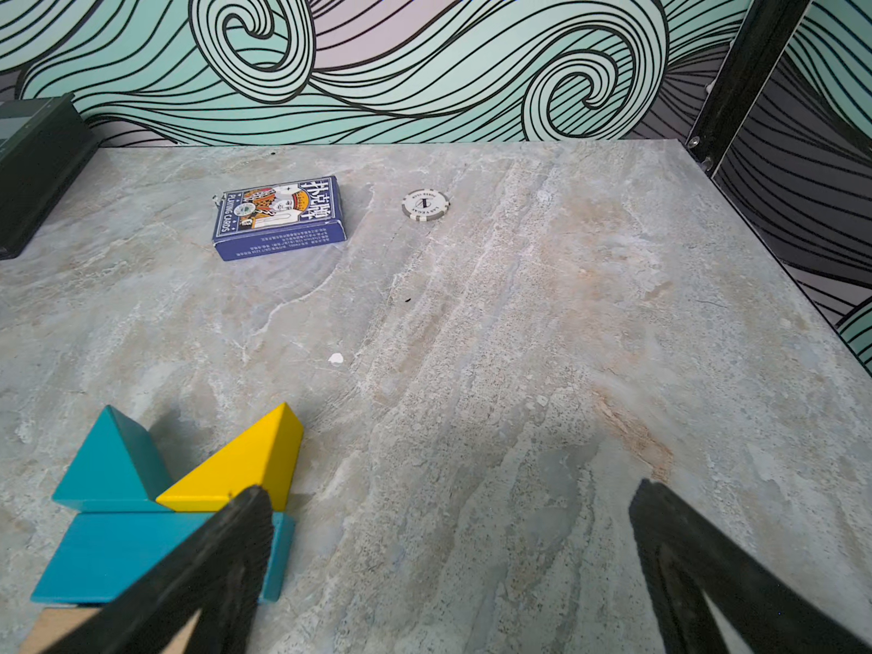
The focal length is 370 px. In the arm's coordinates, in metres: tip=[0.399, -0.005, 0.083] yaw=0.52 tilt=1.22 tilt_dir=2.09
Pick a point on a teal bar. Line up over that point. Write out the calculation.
Teal bar: pixel (110, 554)
Going straight down, the gripper lands at: (446, 594)
Error right in the image ≈ -0.131 m
Error up in the image ≈ 0.008 m
Image right, in the arm's axes = (cos(yaw), sin(yaw)) = (cos(0.52), sin(0.52)) = (0.868, 0.497)
Image up, in the arm's axes = (-sin(yaw), cos(yaw)) = (-0.497, 0.868)
Move = error right × image right + error up × image up = -0.131 × (0.868, 0.497) + 0.008 × (-0.497, 0.868) = (-0.118, -0.058) m
Goal = tip + move = (0.399, -0.005) + (-0.118, -0.058) = (0.281, -0.063) m
Length of the move = √((-0.118)² + (-0.058)²) = 0.131 m
Already lined up (within 0.02 m)? 0.131 ≥ 0.02, so no
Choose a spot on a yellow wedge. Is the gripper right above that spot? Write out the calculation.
Yellow wedge: pixel (246, 464)
Going straight down, the gripper lands at: (446, 594)
Error right in the image ≈ -0.086 m
Error up in the image ≈ 0.039 m
Image right, in the arm's axes = (cos(yaw), sin(yaw)) = (cos(0.52), sin(0.52)) = (0.868, 0.497)
Image up, in the arm's axes = (-sin(yaw), cos(yaw)) = (-0.497, 0.868)
Move = error right × image right + error up × image up = -0.086 × (0.868, 0.497) + 0.039 × (-0.497, 0.868) = (-0.094, -0.009) m
Goal = tip + move = (0.399, -0.005) + (-0.094, -0.009) = (0.305, -0.014) m
Length of the move = √((-0.094)² + (-0.009)²) = 0.094 m
Lined up (within 0.02 m)? 0.094 ≥ 0.02, so no
